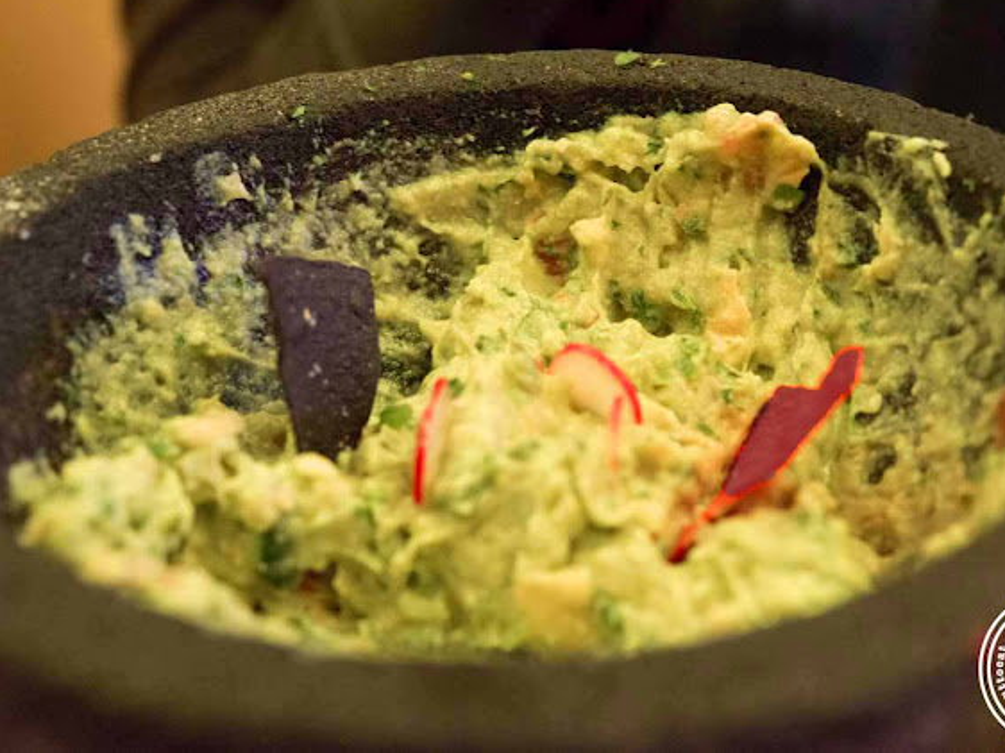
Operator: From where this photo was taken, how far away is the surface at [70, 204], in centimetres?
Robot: About 25.8 cm.
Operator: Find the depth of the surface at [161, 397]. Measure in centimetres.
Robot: I'd say 27.1 cm.
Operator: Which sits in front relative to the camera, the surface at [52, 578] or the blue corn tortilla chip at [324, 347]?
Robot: The surface at [52, 578] is closest.
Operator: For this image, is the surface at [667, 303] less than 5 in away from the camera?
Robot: Nope
